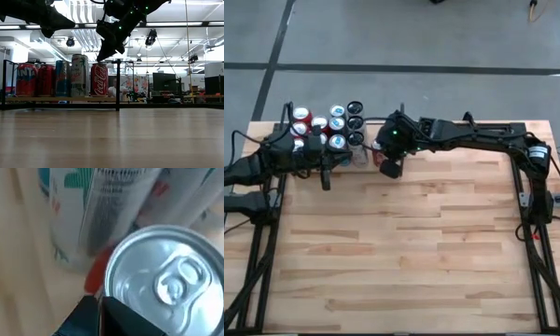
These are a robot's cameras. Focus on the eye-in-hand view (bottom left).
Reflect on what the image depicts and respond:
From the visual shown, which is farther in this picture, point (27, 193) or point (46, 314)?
point (27, 193)

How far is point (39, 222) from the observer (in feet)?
0.846

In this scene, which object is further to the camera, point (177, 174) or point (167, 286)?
point (177, 174)

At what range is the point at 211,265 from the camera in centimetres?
12.8

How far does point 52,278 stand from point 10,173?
148mm

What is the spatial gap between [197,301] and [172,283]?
1.2 cm

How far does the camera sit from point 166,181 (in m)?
0.182

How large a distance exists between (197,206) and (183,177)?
0.032 m

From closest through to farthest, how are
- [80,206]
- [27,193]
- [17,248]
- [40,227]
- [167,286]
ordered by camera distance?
[167,286]
[80,206]
[40,227]
[17,248]
[27,193]

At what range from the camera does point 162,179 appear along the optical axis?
183mm

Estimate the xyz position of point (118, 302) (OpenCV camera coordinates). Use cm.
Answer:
(0.2, 1.6, 10.0)

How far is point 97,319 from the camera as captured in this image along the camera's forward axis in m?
0.085

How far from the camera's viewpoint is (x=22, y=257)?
286mm

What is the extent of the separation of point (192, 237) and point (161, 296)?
0.030m

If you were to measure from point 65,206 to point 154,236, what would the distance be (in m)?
0.057

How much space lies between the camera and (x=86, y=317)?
0.084 m

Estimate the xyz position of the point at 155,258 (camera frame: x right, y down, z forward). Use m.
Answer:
(0.017, 0.003, 0.125)

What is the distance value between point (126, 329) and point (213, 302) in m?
0.057

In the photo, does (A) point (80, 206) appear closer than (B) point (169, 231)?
No

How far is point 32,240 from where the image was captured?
0.294 meters

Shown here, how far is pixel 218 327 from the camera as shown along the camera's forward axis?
0.391 feet

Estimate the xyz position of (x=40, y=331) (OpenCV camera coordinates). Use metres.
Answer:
(-0.064, 0.071, 0.263)

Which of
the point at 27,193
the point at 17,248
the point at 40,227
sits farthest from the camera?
the point at 27,193
